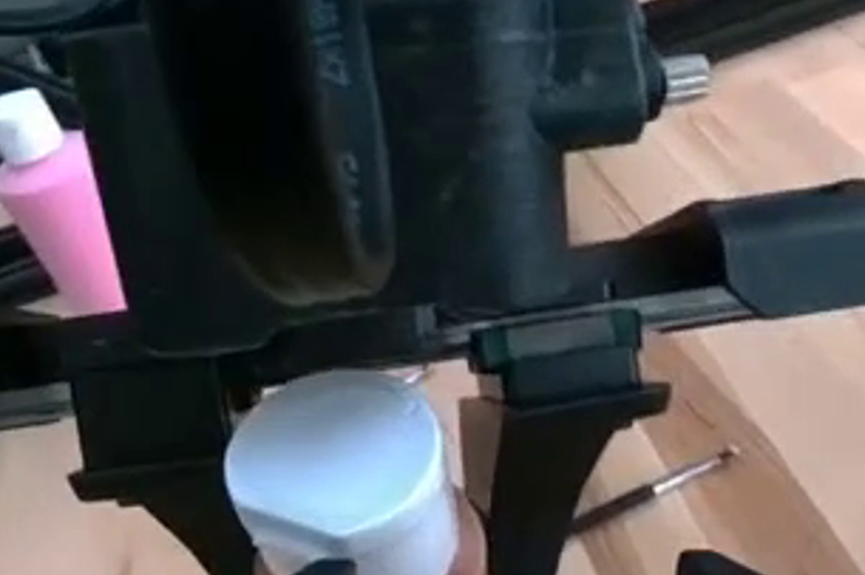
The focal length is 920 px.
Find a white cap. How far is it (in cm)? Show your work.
Location: (338, 451)
Edge pixels: (256, 543), (443, 449)
Span in pixels = √((443 − 256)² + (543 − 449)²) = 209 px
Physical span ≈ 2.5 cm
Depth = focal length × physical span ÷ span in pixels = 920 × 2.5 ÷ 209 = 11.0 cm
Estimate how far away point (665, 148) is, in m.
0.54
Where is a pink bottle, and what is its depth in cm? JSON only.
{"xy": [46, 191], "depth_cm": 40.2}
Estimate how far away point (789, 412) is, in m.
0.39
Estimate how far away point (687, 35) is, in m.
0.60
